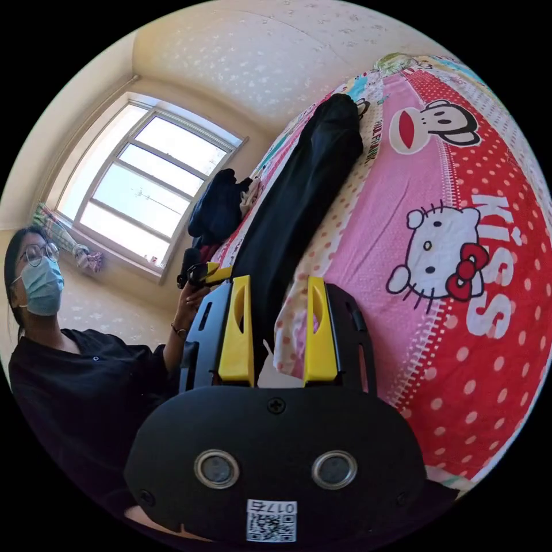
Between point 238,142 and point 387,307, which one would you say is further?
point 238,142

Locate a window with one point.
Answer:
(146, 184)

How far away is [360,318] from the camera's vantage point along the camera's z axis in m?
0.081

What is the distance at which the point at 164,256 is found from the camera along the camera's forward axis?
1.267 m

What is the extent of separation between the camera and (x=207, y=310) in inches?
3.61

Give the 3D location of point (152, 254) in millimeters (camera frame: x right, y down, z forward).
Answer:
(-1206, -264, 1284)

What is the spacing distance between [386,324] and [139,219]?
1904mm

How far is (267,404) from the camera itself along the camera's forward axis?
0.145 feet

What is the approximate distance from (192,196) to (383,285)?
1752 mm

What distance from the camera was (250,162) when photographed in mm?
1350

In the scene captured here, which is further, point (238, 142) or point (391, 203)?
point (238, 142)

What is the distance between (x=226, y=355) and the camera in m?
0.066

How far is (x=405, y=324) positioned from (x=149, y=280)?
1.666 metres

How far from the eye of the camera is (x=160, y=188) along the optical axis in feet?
3.944

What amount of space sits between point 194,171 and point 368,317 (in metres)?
1.881

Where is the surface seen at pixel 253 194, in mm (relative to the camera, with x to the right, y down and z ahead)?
(-88, -345, 577)

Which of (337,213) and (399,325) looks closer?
(399,325)

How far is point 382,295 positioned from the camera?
0.090 meters
